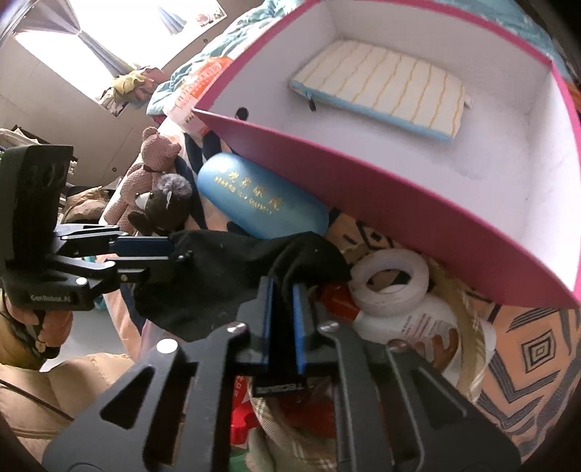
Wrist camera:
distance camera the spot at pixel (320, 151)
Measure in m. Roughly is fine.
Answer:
It's roughly 0.10 meters from the lens.
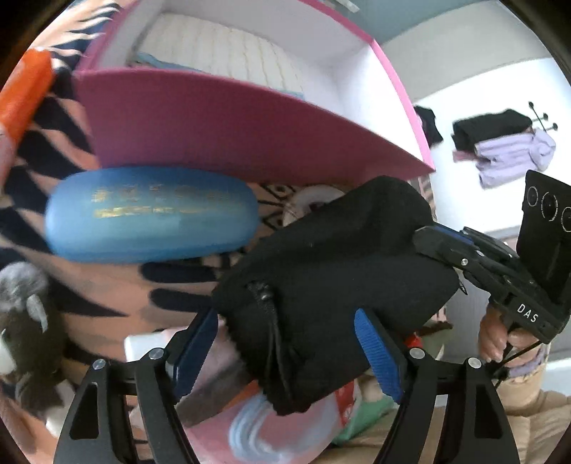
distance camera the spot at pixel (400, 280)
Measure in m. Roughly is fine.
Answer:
It's roughly 0.12 meters from the lens.
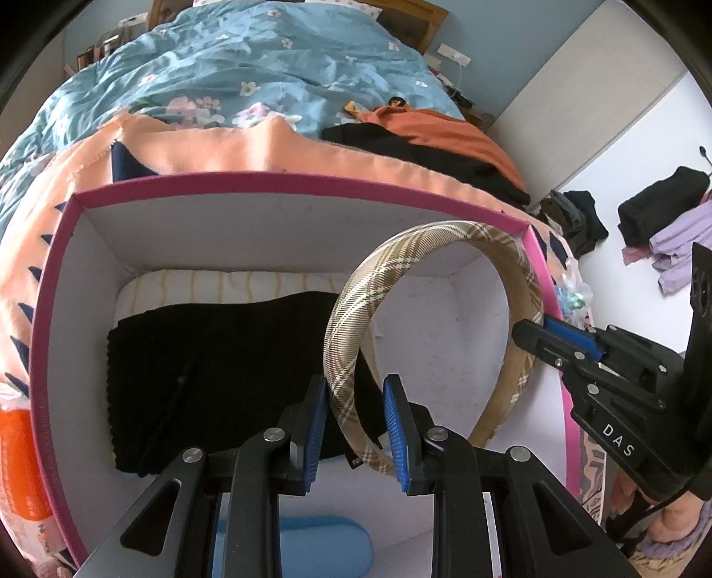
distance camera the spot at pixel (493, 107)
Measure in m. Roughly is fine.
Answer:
It's roughly 1.47 meters from the lens.
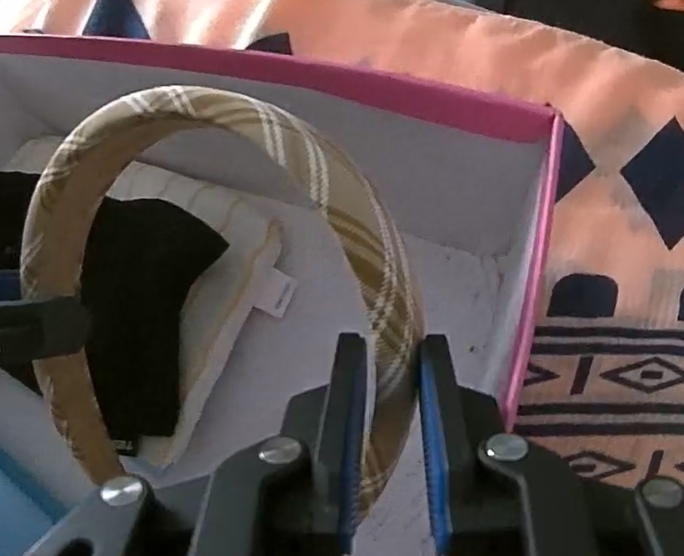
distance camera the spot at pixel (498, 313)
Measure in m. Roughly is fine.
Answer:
It's roughly 0.19 meters from the lens.
